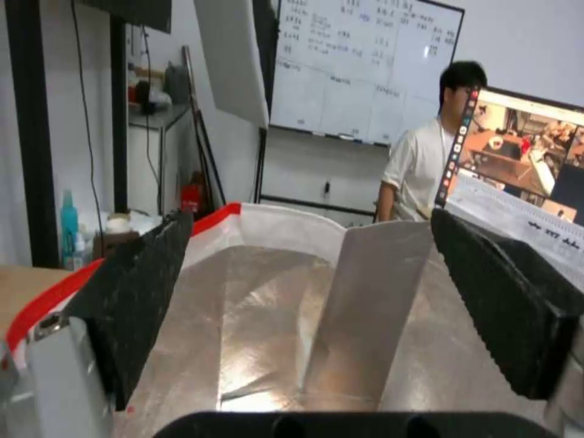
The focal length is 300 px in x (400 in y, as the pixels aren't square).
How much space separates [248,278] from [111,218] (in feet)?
3.41

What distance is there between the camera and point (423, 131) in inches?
71.14

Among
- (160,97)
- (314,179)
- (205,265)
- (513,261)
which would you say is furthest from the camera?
(314,179)

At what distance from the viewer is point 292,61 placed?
98.60 inches

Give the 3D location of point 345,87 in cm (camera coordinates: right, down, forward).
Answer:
(46.4, -86.5, 262.7)

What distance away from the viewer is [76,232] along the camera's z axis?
2.899ft

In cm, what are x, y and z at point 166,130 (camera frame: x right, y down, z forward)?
(-74.0, -37.9, 172.3)

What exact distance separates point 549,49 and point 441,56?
1.08 m

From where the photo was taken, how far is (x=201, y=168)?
8.805 ft

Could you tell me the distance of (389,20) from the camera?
8.242ft

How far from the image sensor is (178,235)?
11.4 centimetres

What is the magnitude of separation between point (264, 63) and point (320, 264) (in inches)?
56.04

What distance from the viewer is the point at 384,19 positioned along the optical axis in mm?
2504

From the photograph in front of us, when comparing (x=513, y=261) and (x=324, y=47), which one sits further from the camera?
(x=324, y=47)

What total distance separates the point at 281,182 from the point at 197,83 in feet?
3.29

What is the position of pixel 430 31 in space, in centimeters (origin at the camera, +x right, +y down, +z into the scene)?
(120.1, -121.9, 258.4)

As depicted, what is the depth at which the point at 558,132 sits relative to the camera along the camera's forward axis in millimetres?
999

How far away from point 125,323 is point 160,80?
251.2cm

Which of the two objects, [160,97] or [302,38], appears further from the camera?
[302,38]

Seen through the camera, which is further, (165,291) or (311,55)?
(311,55)

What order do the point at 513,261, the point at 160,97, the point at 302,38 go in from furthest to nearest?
1. the point at 302,38
2. the point at 160,97
3. the point at 513,261

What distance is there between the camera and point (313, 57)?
98.96 inches

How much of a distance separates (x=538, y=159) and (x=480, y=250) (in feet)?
4.02
